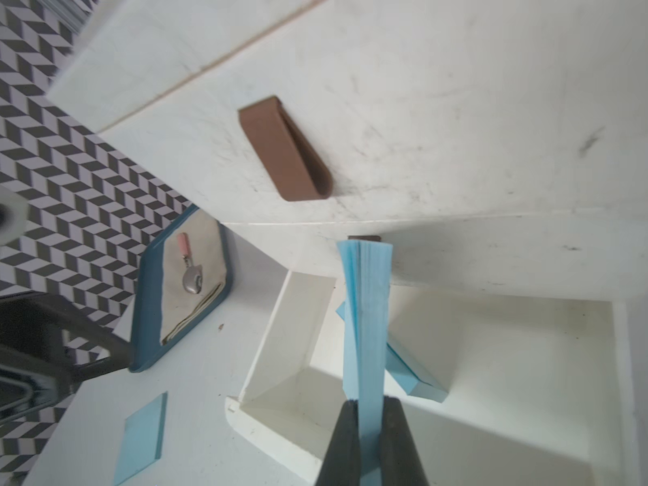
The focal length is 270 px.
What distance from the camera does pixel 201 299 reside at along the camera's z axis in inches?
17.16

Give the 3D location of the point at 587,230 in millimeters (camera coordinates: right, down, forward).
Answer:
(92, -4, 85)

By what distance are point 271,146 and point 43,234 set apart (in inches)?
25.72

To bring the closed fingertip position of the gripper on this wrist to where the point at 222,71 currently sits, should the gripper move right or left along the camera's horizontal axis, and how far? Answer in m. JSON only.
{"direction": "left", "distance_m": 0.041}

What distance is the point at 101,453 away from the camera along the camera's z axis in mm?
412

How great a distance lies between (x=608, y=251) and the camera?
3.51 inches

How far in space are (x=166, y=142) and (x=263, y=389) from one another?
193 mm

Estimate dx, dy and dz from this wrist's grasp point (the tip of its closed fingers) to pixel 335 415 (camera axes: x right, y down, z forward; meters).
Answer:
(0.001, 0.091, 0.146)

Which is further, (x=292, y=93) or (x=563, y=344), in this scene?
(x=563, y=344)

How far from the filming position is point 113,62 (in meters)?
0.103

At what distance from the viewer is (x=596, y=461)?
0.134 metres

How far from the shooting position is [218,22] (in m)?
0.075

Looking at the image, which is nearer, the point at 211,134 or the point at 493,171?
the point at 493,171

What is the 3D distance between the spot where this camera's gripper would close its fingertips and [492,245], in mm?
84

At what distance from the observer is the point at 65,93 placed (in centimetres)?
13.3

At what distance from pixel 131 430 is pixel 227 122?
0.464m

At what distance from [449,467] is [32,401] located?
0.880 ft

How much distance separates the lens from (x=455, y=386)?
19.0 cm

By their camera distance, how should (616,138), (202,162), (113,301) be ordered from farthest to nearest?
(113,301)
(202,162)
(616,138)

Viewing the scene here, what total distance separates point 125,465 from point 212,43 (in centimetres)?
48.7

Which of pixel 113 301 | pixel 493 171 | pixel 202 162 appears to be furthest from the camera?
pixel 113 301

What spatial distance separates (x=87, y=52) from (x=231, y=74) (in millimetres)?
57

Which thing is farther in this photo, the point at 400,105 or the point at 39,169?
the point at 39,169

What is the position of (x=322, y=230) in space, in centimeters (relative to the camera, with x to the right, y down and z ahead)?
(0.1, -0.6, 15.7)

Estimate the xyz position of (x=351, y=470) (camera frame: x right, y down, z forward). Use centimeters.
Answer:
(0.6, 4.8, 5.8)

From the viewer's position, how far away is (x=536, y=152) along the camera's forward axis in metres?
0.069

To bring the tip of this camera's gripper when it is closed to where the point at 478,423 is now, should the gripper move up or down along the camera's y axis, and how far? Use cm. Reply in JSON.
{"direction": "down", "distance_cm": 6.3}
